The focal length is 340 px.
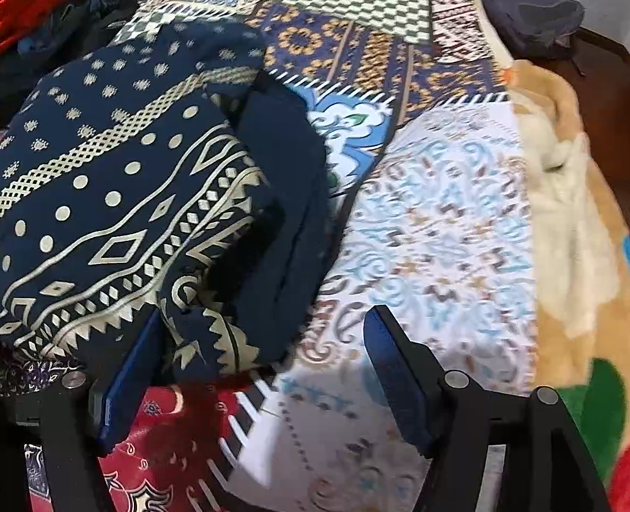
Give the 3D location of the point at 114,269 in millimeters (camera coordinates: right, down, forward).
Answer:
(-80, 7, 120)

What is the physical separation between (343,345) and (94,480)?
98 mm

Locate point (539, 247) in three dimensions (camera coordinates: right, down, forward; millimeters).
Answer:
(119, -1, 150)

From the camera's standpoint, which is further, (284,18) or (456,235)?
(284,18)

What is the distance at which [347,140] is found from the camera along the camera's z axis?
250mm

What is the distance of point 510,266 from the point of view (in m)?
0.143

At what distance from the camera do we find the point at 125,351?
3.12 inches

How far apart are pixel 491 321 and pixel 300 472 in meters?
0.096

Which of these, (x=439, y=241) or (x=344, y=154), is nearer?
(x=439, y=241)

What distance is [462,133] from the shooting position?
0.646 feet

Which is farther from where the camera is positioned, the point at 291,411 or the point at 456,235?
the point at 456,235

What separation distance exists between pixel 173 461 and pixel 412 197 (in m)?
0.171

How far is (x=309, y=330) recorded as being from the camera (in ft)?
0.437

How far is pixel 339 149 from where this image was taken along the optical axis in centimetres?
24.5

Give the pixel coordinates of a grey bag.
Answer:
(537, 22)

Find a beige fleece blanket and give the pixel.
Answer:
(570, 193)

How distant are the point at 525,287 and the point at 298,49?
282 millimetres

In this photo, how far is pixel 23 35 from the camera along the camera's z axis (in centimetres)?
20.0

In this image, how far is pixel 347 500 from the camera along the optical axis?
95 mm
